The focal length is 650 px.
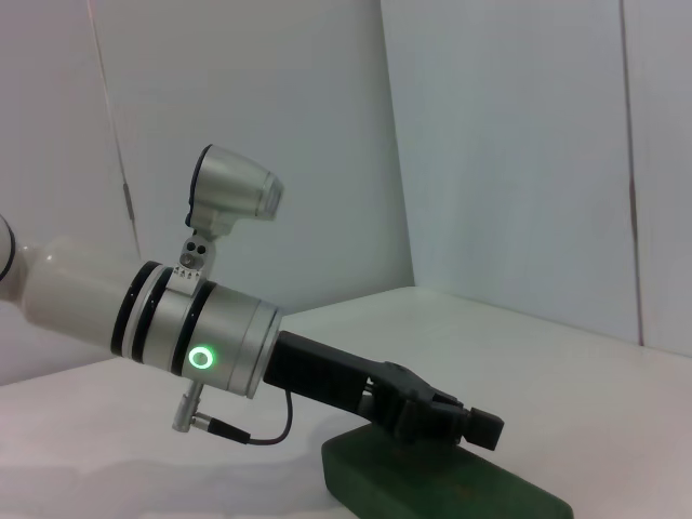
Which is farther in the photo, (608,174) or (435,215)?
(435,215)

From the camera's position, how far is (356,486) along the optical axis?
0.397 m

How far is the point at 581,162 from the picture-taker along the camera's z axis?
613 millimetres

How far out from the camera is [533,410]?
1.708ft

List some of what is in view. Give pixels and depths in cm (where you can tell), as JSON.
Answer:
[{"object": "case", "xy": [433, 480], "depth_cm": 37.6}, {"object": "pale panelled wall", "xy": [508, 151], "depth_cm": 69.8}, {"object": "lit green ring", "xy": [200, 358]}]

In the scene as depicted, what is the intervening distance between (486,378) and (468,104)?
318 mm

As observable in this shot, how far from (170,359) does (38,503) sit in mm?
210

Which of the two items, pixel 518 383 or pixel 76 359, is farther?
pixel 76 359

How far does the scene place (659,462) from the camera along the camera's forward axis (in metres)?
0.427

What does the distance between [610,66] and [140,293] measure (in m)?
0.434

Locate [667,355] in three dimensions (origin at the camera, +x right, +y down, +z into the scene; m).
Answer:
(0.277, 0.083, 0.583)

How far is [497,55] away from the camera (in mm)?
678

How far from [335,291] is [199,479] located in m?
0.474

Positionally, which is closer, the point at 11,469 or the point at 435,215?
the point at 11,469

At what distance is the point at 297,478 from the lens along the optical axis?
462 mm

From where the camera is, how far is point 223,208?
34.9 cm

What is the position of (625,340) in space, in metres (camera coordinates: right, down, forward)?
(0.257, 0.074, 0.623)

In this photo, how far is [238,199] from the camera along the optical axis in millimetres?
345
